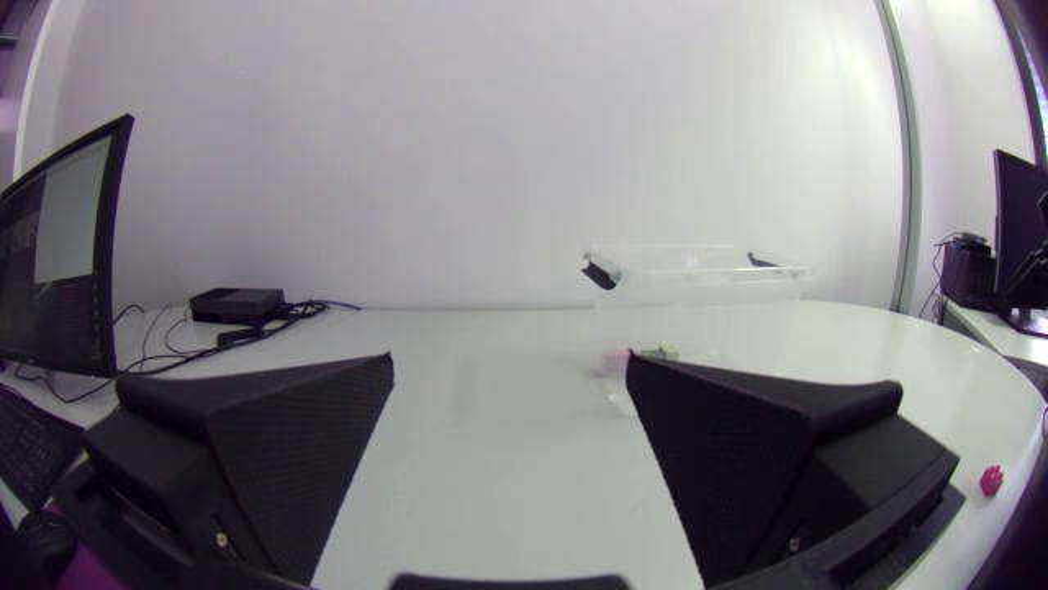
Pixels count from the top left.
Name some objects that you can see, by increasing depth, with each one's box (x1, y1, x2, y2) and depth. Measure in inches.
1. clear plastic box: [585, 244, 812, 416], 13.8 in
2. pink block: [601, 349, 630, 377], 16.2 in

